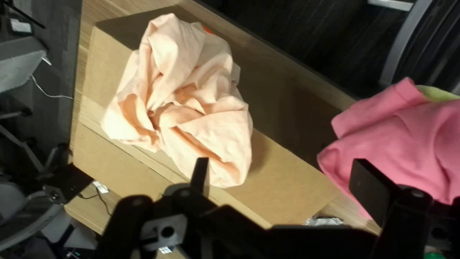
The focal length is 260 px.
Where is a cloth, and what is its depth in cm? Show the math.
Position in the image: (178, 113)
Edges: (126, 66), (252, 129)
Size in pixels = √((252 − 126)² + (129 − 66)²) = 141 px
True size ≈ 19.4 cm
Depth = focal length × true size / size in pixels = 260 × 19.4 / 141 = 35.8 cm
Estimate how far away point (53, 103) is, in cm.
210.7
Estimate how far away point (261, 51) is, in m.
0.60
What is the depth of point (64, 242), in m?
1.66
